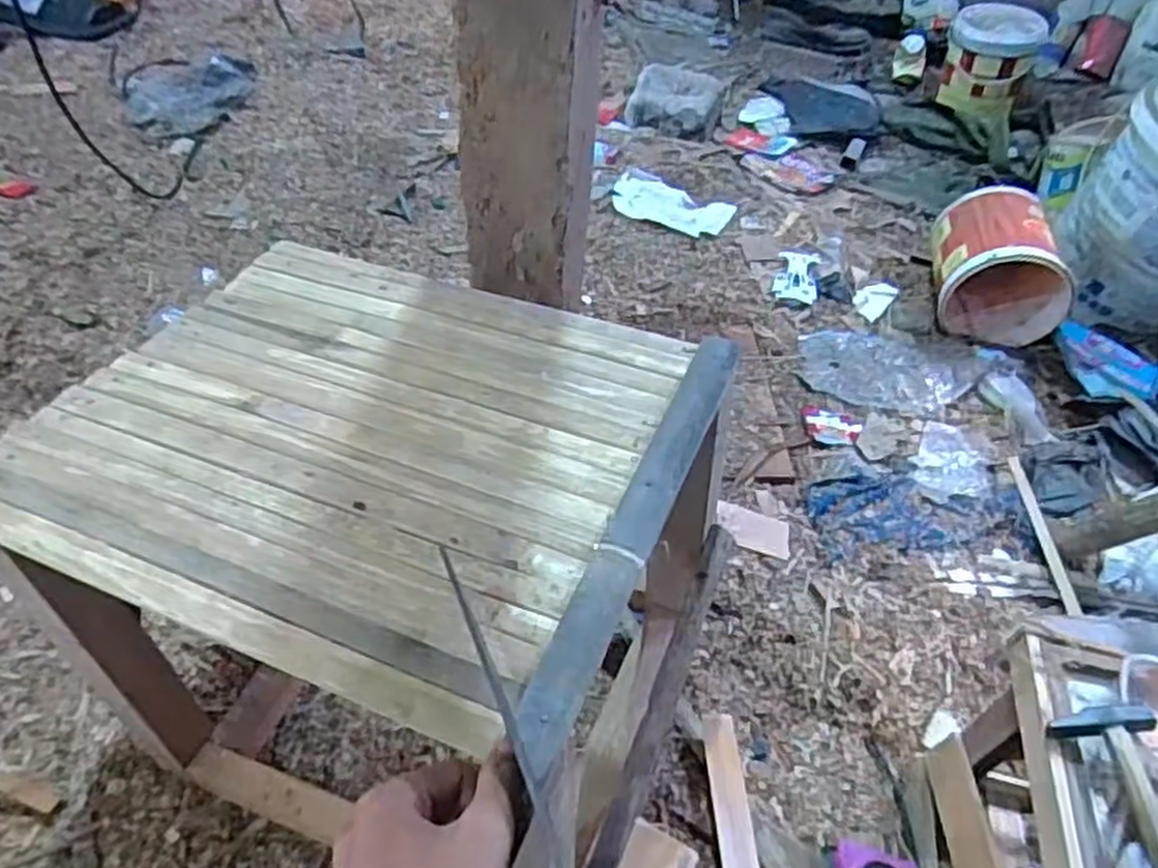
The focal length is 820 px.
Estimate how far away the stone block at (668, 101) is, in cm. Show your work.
Endpoints: (631, 91), (720, 110)
Actual size ~ 18.6 cm
Size in the image = sqrt((720 - 631)**2 + (110 - 91)**2) = 91 px
Distance = focal length * actual size / size in the image = 820 * 18.6 / 91 = 167.6 cm
